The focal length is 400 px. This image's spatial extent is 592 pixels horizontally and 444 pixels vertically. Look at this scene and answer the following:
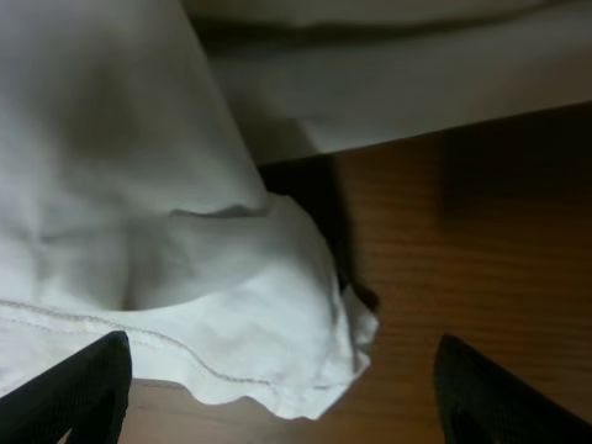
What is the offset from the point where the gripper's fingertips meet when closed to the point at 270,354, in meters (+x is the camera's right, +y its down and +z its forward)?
(-0.004, 0.005, 0.023)

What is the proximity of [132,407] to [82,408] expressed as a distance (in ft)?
0.308

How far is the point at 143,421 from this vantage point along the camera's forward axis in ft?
0.517

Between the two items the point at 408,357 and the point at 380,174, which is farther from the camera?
the point at 408,357

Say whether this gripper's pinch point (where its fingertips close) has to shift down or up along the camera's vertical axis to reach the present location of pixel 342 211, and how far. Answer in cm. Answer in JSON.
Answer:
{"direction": "up", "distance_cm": 3.8}

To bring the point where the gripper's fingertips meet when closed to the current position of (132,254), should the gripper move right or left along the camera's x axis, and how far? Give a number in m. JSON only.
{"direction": "left", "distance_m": 0.032}

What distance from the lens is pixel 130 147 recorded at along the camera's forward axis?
0.254 feet

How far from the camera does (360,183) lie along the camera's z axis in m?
0.118

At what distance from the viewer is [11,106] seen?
7.0 centimetres

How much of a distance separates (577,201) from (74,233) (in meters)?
0.140

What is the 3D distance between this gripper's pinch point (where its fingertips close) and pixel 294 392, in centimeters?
4.6

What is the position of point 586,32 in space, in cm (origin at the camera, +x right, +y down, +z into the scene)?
(7.4, -4.8, 10.3)

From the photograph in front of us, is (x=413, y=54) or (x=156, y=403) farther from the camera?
(x=156, y=403)

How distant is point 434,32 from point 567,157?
0.055 meters

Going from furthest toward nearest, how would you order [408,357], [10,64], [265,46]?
[408,357] > [265,46] > [10,64]

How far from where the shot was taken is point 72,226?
3.16 inches

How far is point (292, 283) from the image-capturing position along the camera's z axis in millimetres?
97

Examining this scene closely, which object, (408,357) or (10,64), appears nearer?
(10,64)

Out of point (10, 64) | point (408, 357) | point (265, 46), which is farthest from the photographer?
point (408, 357)

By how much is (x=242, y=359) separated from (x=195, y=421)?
0.060m

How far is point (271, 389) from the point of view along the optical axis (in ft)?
0.439

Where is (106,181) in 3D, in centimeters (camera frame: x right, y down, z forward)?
(-3.8, -0.8, 7.9)

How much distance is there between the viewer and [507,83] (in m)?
0.108

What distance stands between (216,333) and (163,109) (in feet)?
0.215

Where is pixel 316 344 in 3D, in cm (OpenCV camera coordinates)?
(0.6, 3.5, 11.4)

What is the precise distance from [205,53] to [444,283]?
103 millimetres

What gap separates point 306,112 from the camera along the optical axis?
0.355 feet
